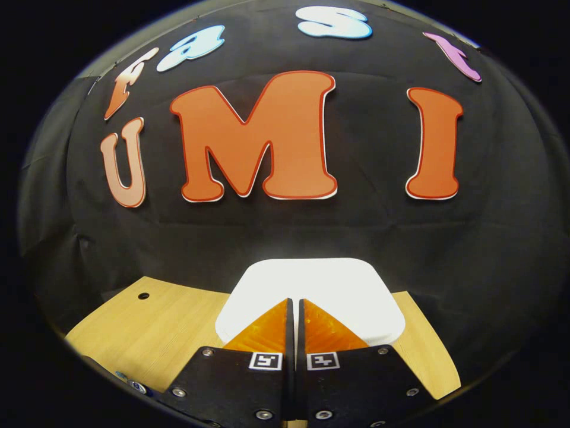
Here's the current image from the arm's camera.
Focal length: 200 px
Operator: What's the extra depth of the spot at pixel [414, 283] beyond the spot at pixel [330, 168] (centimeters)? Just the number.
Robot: 10.8
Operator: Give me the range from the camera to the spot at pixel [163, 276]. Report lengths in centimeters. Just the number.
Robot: 61.3
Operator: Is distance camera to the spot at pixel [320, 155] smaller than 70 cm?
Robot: yes
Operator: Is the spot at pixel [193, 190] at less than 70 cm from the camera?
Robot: yes
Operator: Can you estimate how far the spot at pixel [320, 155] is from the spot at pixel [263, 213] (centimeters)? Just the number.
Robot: 18.1
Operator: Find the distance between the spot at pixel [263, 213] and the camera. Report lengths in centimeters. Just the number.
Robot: 40.7
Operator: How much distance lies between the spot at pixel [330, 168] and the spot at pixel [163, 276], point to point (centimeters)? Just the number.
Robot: 73.9
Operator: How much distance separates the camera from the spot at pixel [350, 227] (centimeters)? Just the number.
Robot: 39.6
